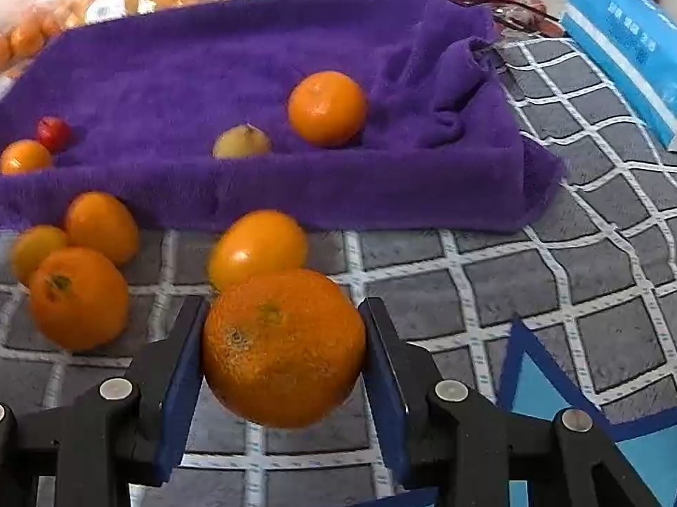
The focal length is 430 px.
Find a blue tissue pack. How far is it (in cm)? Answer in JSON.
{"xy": [624, 36], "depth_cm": 21.9}
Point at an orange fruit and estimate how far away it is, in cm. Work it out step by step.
Position in the image: (281, 336)
Edges: (202, 348), (364, 348)
Span in pixels = 364 - 202 = 162 px
True span ≈ 3.8 cm
Depth = focal length · true span / span in pixels = 430 · 3.8 / 162 = 10.1 cm
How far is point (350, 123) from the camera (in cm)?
21.8
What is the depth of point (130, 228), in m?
0.187
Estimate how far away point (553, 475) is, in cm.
5.4
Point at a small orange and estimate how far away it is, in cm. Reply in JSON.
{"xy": [78, 292], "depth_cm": 14.7}
